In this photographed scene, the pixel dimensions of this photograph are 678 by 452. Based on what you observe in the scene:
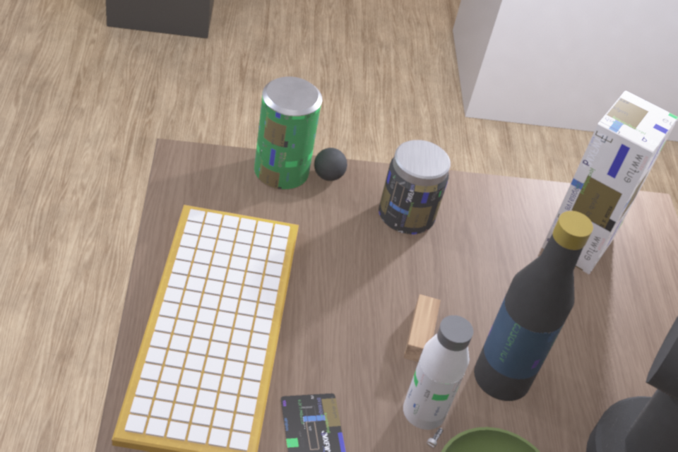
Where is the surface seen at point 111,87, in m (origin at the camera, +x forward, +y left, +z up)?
(2.143, 0.518, 0.314)

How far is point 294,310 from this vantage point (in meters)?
0.988

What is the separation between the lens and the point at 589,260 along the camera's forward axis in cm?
107.4

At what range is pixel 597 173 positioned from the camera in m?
1.000

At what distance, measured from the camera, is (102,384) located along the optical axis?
1.614m

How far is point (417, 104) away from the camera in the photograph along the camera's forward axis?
7.430 feet

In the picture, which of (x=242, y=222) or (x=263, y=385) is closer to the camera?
(x=263, y=385)

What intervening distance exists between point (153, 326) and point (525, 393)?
1.241ft

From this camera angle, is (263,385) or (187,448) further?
(263,385)

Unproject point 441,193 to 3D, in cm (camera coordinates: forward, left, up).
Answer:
(104.9, -11.4, 3.7)

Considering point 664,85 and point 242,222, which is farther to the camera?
point 664,85

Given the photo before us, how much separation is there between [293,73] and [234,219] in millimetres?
1287

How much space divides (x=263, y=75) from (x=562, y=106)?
0.716 meters

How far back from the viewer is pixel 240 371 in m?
0.906

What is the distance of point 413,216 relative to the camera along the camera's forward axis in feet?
3.472

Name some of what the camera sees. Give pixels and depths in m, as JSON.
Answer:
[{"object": "bottle", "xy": [532, 313], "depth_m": 0.850}]

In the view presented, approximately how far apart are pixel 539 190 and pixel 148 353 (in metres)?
0.535

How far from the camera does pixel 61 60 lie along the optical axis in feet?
7.163
